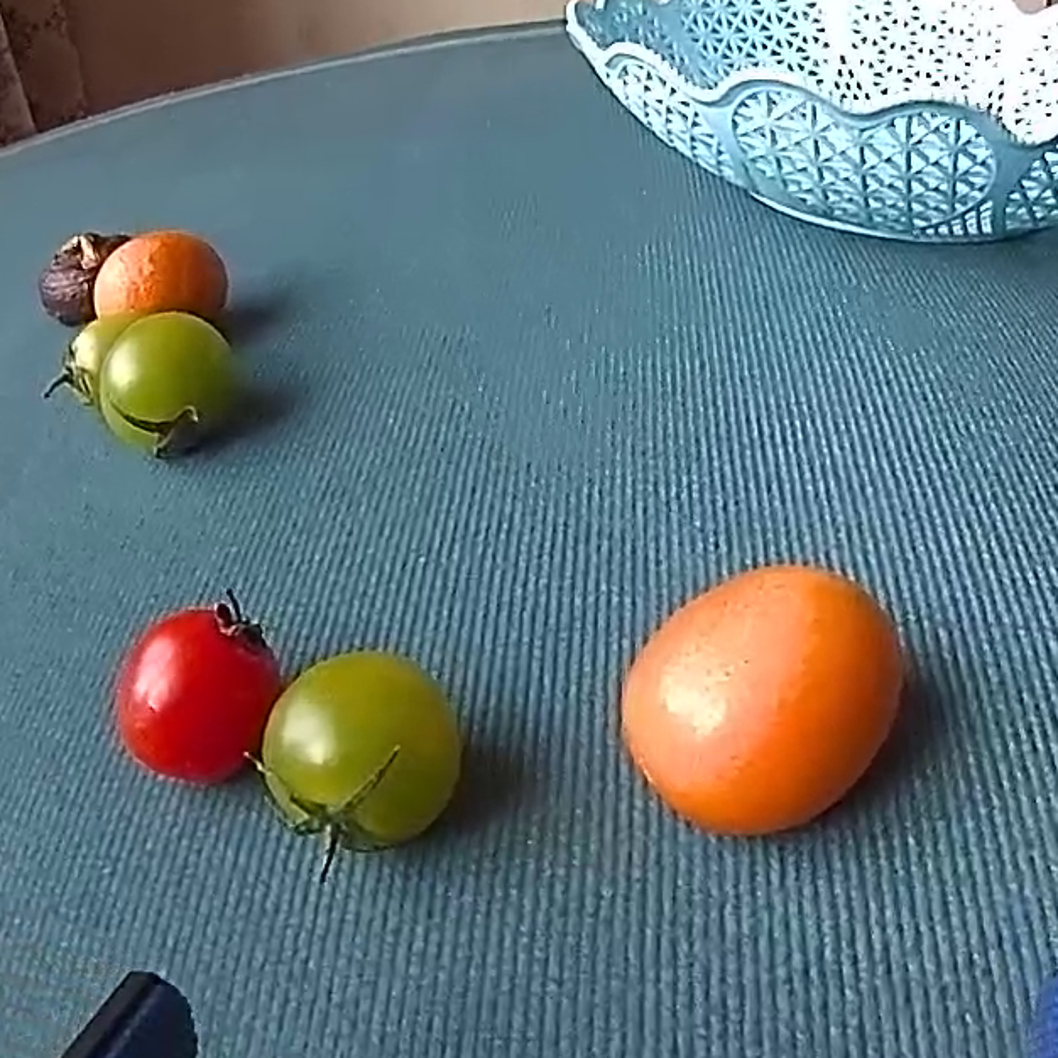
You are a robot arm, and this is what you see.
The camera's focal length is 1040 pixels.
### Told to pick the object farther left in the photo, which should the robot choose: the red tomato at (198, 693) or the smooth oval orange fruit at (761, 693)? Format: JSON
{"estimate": "the red tomato"}

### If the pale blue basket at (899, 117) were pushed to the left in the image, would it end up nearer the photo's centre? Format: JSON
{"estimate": "yes"}

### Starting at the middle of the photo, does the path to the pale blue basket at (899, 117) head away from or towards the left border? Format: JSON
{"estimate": "away from"}

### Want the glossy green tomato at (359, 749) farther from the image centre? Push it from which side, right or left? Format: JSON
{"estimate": "right"}

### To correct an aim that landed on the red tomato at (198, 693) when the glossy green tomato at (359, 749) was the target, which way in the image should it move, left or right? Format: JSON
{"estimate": "right"}

